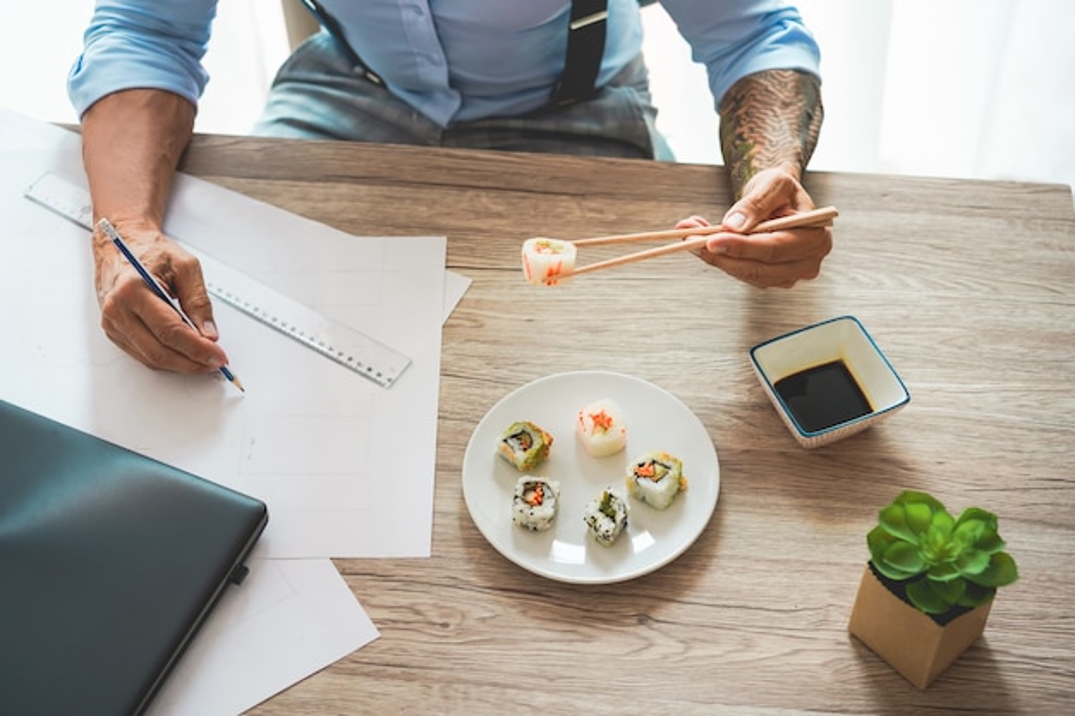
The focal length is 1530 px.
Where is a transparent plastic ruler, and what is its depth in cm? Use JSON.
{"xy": [249, 297], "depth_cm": 116.9}
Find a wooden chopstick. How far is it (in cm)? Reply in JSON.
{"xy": [694, 241], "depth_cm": 110.4}
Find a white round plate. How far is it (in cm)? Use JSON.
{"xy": [593, 478], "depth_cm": 106.4}
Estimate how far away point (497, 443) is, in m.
1.071
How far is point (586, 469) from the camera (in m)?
1.068
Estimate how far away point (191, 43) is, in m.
1.305
